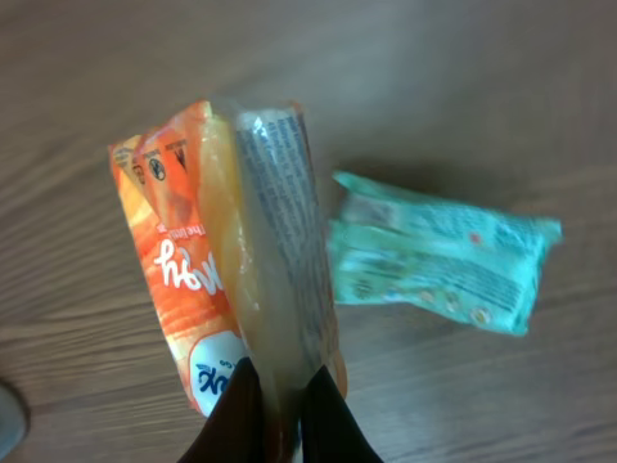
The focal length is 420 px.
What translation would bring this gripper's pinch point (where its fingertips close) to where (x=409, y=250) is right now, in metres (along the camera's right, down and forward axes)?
(0.060, -0.024, 0.143)

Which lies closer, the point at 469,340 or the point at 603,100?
the point at 603,100

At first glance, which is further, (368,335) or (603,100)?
(368,335)

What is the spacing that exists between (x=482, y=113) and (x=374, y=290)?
0.119 meters

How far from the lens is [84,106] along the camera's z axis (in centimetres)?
27.7

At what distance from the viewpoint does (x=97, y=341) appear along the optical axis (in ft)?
1.045

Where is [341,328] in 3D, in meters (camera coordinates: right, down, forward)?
(0.022, 0.066, 0.285)

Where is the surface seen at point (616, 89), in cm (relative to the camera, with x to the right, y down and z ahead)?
(16.7, -7.7, 23.0)

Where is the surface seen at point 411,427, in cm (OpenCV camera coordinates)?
(7.2, 13.8, 29.4)

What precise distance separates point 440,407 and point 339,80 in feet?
0.739

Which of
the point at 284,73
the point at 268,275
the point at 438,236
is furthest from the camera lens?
the point at 284,73

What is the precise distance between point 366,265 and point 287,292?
0.558 ft

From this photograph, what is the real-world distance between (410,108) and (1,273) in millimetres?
327

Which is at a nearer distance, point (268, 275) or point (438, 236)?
point (268, 275)

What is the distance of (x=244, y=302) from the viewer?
7.9 cm

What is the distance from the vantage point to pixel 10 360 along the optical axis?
33.6 cm

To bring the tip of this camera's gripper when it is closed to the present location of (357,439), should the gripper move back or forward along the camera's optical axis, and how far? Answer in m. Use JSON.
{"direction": "back", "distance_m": 0.034}

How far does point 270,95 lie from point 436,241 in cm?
13.2

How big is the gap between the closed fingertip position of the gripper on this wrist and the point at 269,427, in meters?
0.019

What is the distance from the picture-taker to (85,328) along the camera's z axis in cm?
31.7

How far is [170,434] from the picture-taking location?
328 millimetres

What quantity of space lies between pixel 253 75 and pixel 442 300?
0.570 ft

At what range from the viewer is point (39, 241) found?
12.05 inches

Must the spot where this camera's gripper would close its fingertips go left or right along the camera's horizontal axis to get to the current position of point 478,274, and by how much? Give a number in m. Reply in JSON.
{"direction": "right", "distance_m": 0.093}

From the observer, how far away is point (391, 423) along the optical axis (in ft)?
0.971

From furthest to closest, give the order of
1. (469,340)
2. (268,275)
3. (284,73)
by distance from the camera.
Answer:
(469,340) > (284,73) > (268,275)

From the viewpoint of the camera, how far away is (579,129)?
0.777 feet
